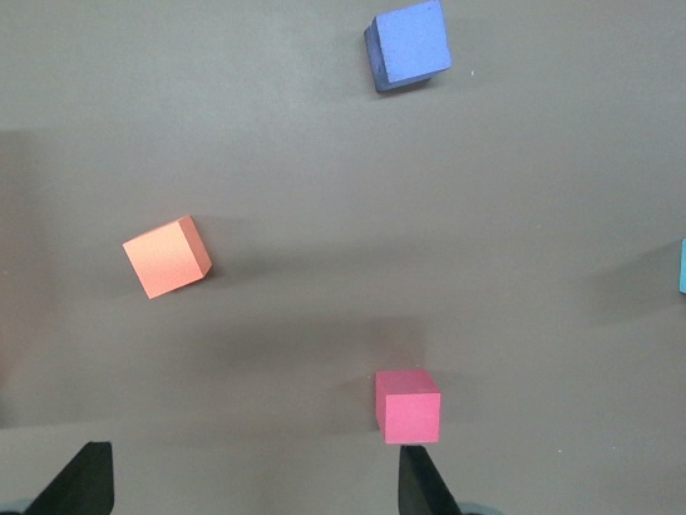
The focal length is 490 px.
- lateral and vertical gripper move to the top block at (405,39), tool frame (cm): right: 11.3, up: 24.3
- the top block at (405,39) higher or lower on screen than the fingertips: higher
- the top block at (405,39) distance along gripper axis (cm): 28.5
